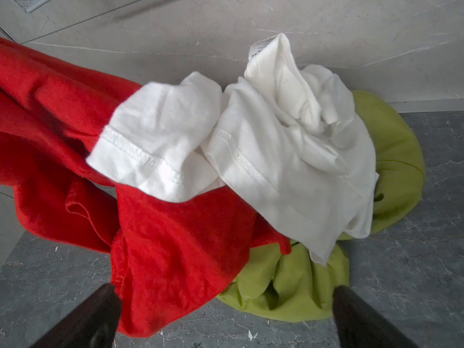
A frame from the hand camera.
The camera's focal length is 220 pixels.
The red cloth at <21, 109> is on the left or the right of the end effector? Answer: Left
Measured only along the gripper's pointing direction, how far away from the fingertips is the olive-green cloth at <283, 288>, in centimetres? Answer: 9.9 cm
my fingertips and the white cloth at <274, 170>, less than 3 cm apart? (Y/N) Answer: N
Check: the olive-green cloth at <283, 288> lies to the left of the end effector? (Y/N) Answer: N
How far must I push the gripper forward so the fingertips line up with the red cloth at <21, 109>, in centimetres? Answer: 6.1 cm
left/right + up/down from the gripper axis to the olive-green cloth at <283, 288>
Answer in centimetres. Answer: Right: 6.6 cm, then down: 13.2 cm
